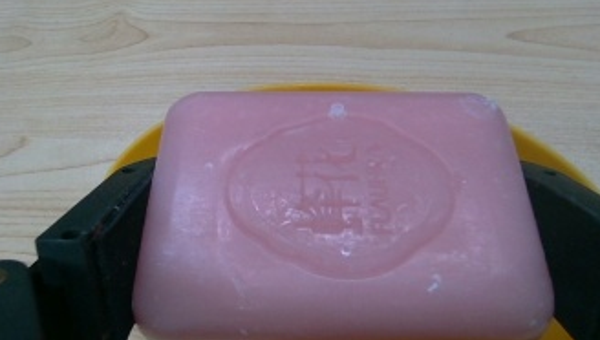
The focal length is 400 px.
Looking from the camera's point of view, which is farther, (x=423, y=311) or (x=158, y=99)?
(x=158, y=99)

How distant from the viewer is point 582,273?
0.070 m

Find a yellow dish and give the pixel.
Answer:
(132, 159)

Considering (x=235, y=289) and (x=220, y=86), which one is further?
(x=220, y=86)

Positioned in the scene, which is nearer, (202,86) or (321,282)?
(321,282)

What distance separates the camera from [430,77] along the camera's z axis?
0.563 ft

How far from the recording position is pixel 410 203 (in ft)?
0.232

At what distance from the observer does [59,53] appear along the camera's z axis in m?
0.204

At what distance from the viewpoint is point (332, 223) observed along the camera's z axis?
6.9 cm

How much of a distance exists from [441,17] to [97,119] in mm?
167

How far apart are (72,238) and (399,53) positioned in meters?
0.154

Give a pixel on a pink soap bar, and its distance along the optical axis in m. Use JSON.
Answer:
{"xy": [342, 220], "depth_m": 0.069}

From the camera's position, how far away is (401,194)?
0.071m

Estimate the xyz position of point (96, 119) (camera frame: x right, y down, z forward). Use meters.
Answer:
(-0.095, -0.024, 0.185)

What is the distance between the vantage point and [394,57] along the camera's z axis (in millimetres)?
178

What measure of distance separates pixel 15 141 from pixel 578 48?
0.257 meters

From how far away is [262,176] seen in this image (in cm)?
7.3

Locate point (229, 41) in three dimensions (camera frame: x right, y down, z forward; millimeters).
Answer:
(-34, -63, 193)

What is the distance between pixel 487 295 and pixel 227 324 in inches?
1.68
